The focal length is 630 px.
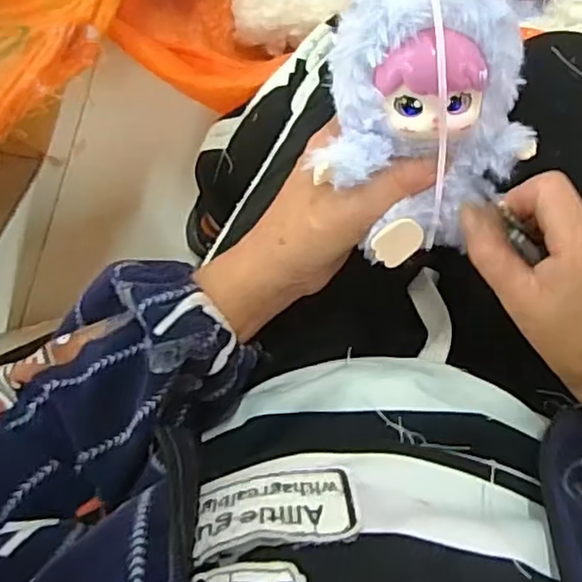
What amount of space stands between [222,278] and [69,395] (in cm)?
8.2

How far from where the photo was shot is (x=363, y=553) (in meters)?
0.219

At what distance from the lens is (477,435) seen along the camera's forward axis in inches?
13.23

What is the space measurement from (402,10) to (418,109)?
0.047 m

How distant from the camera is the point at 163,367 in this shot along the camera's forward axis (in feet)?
1.007

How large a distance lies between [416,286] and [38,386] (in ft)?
0.685

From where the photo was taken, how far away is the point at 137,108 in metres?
0.768

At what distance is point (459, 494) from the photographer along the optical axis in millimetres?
268

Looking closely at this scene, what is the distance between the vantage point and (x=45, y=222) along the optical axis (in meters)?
0.804

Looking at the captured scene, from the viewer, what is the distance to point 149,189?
792 mm

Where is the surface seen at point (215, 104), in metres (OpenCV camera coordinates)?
(-0.072, -0.187, 0.625)

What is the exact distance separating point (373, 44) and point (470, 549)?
0.683 ft

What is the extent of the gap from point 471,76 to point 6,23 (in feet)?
1.639

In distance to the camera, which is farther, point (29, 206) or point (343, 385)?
point (29, 206)

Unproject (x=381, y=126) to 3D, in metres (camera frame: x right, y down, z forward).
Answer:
(0.044, -0.081, 0.298)

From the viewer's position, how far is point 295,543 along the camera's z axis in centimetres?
22.0

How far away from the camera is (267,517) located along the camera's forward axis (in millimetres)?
231

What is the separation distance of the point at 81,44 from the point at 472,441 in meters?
0.439

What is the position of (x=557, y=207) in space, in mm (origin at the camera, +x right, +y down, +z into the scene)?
(127, -39, 283)
